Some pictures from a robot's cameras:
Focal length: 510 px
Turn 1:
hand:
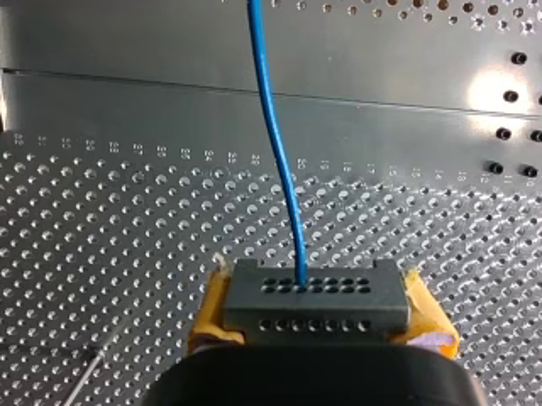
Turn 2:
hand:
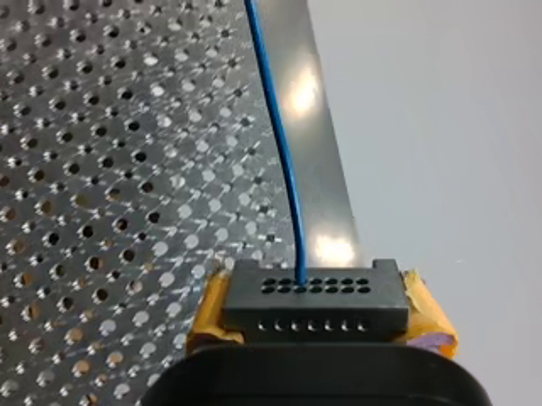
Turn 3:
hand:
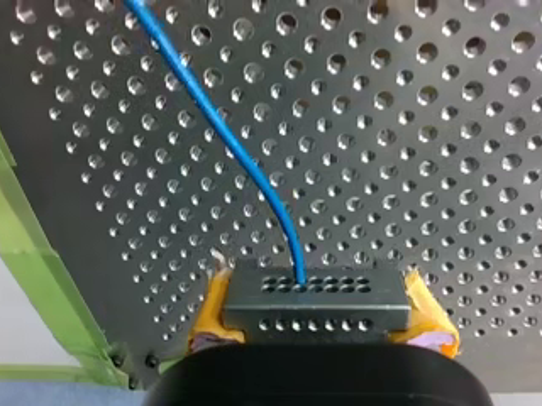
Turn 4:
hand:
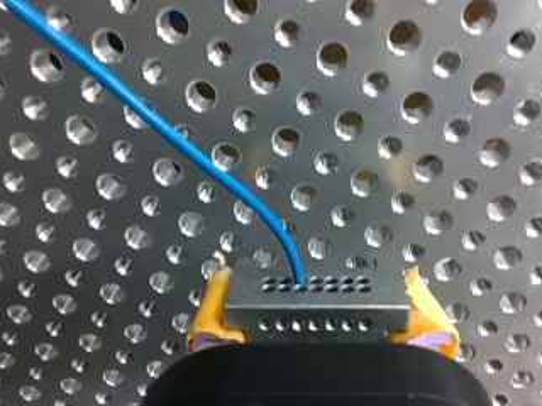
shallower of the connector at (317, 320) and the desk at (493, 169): The connector.
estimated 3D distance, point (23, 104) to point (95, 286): 0.069 metres.
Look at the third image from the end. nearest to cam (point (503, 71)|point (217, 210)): Point (217, 210).
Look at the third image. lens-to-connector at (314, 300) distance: 0.112 metres.
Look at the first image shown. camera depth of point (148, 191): 0.456 metres.
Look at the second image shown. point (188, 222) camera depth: 0.333 metres.
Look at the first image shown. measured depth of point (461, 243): 0.450 metres.
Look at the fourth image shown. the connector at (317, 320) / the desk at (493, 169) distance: 0.083 metres.
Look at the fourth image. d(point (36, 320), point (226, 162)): 0.103 metres.
